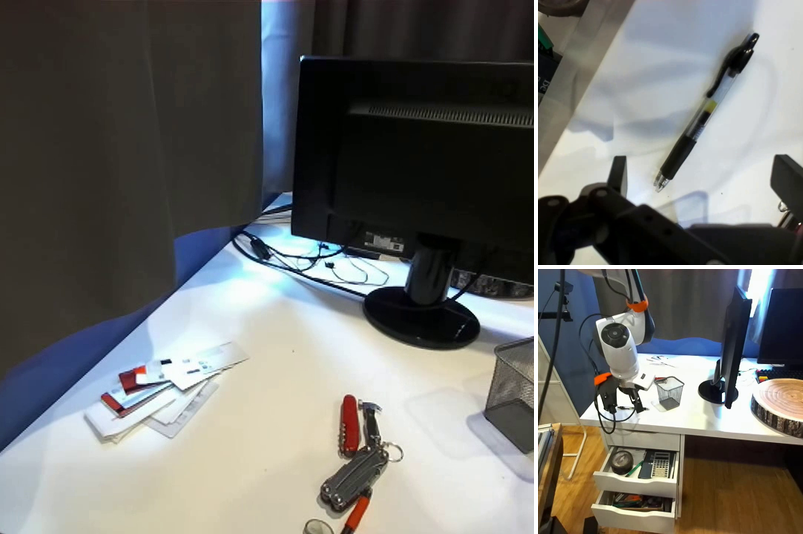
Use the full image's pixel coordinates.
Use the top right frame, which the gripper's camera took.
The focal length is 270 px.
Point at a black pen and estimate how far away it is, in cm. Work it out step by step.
Pixel: (681, 152)
Opposite edges: (655, 186), (753, 33)
Span in the image = sqrt((753 - 655)^2 + (186 - 33)^2) = 182 px
Real span: about 14.2 cm
Distance = focal length * real span / span in the image = 270 * 14.2 / 182 = 21.1 cm
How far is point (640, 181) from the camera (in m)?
0.22
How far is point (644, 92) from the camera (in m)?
0.18
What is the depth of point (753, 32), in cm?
19.8
